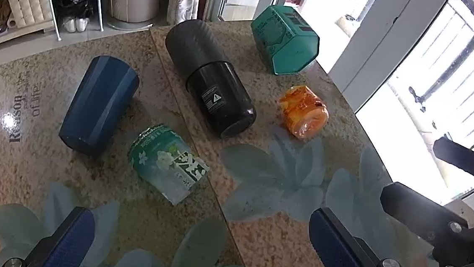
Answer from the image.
If a caption for this image read 'the orange jar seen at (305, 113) is on the left, the black cylinder seen at (210, 77) is on the right', would the caption contain an error? -> yes
Sweeping a vertical line from the image's left edge toward its right, would it reach the black cylinder seen at (210, 77) before the orange jar? -> yes
